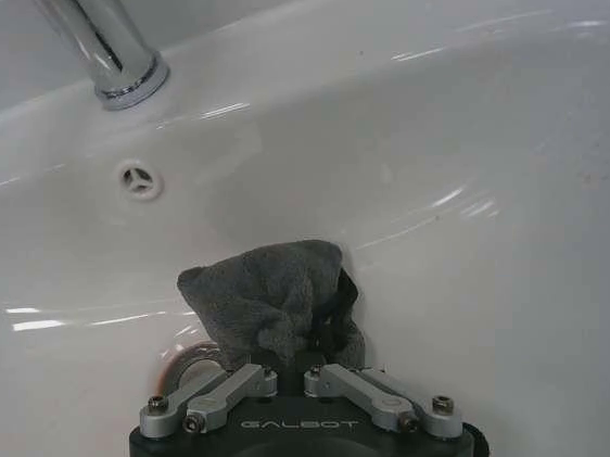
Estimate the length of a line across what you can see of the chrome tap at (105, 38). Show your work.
Real span ≈ 3.4 cm
Opposite edges: (82, 54), (132, 21)
Span in the image = √((132 - 82)² + (54 - 21)²) = 60 px
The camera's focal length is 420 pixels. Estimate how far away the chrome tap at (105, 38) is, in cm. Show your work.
Distance from the camera = focal length · real span / span in the image = 420 · 3.4 / 60 = 23.8 cm
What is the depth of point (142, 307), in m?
0.298
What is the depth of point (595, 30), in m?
0.172
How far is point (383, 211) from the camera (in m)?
0.249
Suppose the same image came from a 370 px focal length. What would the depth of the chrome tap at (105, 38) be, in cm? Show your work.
Distance from the camera = focal length · real span / span in the image = 370 · 3.4 / 60 = 21.0 cm
